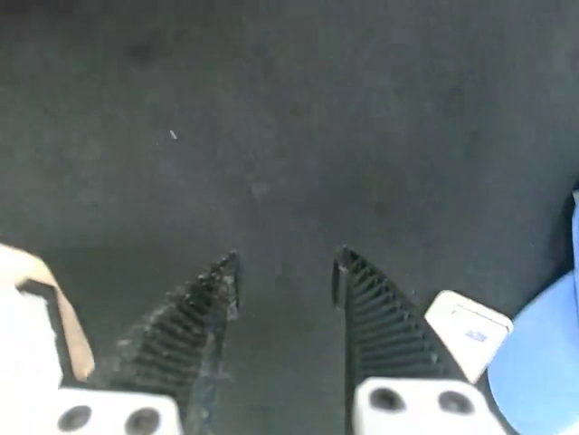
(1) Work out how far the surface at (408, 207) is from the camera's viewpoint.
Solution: ~24.6 centimetres
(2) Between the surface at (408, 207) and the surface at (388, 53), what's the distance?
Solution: ~8.8 centimetres
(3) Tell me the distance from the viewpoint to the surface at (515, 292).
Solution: ~29.2 centimetres
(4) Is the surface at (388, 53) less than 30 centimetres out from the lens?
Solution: Yes
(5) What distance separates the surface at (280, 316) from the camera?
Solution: ~24.4 centimetres
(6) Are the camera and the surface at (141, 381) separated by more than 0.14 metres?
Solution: No
